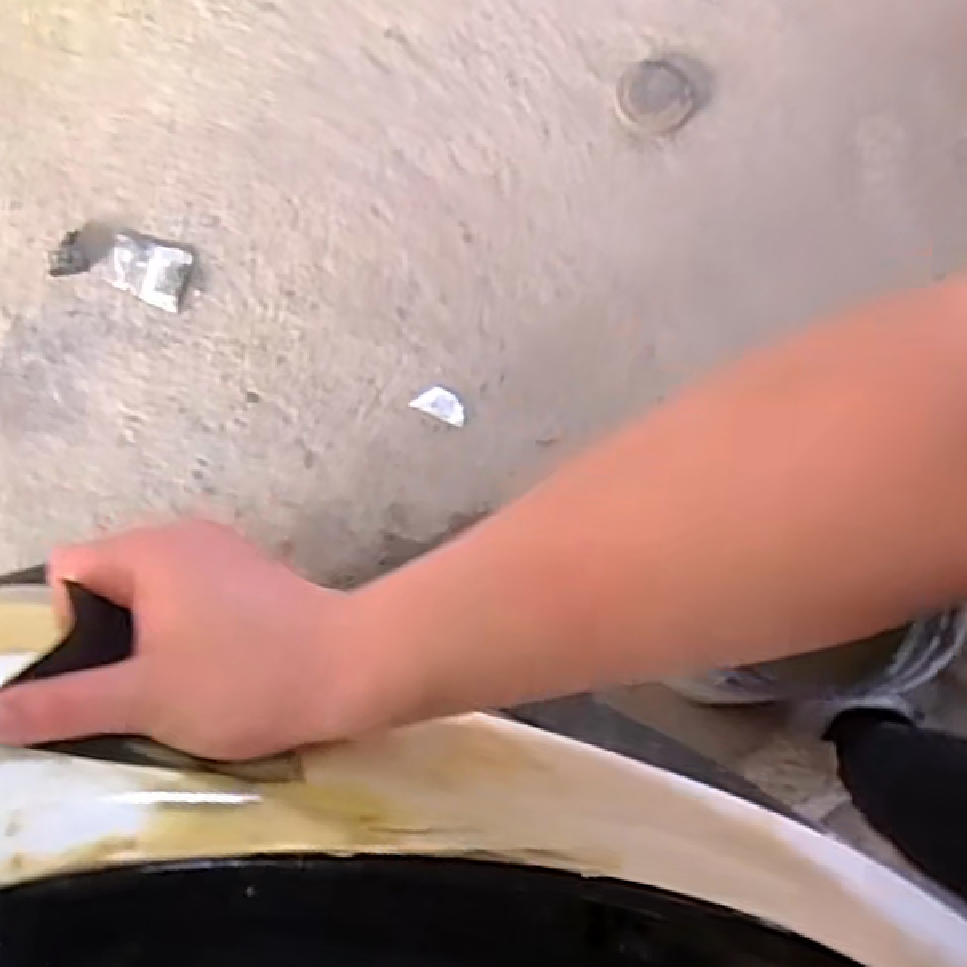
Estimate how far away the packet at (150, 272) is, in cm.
136.9
